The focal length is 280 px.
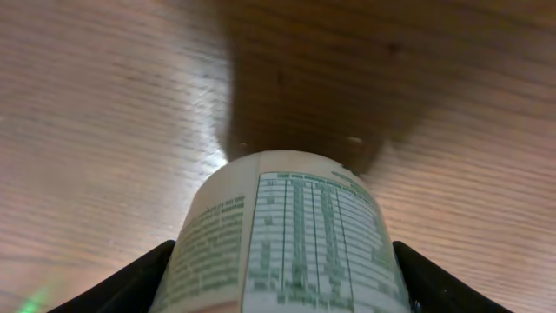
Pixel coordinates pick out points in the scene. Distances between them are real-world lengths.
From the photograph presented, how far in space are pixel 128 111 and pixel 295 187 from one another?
0.074m

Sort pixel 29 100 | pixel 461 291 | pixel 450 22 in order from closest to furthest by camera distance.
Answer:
pixel 461 291
pixel 450 22
pixel 29 100

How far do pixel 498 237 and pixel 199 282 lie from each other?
0.142 meters

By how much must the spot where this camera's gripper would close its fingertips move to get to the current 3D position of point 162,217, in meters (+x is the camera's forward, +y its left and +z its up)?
(0.047, 0.058, 0.003)

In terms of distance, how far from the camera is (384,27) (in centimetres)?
8.5

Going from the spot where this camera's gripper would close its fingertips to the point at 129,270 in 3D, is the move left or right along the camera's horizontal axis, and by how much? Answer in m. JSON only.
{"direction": "left", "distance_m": 0.038}

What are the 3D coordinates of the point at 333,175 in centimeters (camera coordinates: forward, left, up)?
(8.6, -1.6, -0.6)

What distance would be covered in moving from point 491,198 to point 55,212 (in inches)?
8.25

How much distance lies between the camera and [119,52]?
95 mm

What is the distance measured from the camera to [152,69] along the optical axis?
0.098 metres

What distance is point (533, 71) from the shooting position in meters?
0.089

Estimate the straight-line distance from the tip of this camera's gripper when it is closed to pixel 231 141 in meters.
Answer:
0.047

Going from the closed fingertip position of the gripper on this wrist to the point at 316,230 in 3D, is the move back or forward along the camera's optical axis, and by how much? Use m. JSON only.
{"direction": "back", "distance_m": 0.027}

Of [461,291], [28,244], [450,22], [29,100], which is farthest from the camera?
[28,244]

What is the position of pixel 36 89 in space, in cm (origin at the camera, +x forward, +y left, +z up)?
(10.6, 9.2, 2.6)

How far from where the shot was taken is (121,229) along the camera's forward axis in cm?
15.0

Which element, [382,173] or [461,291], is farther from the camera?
[382,173]

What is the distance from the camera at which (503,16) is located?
3.18 inches

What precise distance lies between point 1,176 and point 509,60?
8.40 inches

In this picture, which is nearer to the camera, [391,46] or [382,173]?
[391,46]

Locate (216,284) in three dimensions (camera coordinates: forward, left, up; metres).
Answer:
(0.059, 0.013, -0.027)

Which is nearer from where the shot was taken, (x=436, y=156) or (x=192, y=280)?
(x=192, y=280)

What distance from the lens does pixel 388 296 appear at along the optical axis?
2.49 inches

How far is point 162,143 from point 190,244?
0.185 feet

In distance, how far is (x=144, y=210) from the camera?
0.140 m

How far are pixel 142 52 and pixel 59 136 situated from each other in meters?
0.058

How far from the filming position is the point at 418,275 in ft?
0.239
